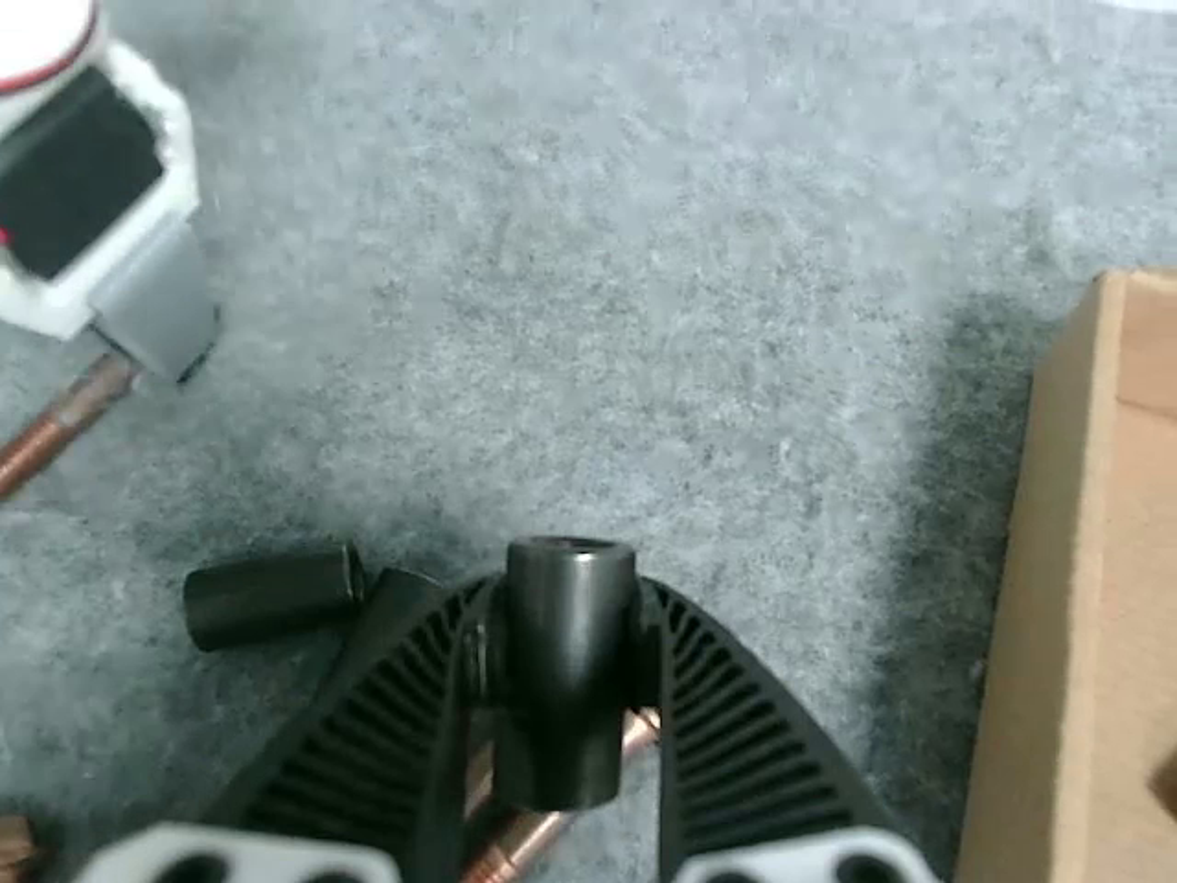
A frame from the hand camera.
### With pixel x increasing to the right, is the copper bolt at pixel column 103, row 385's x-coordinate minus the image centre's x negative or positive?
Negative

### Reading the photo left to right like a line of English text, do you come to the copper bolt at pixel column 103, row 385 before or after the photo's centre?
Before

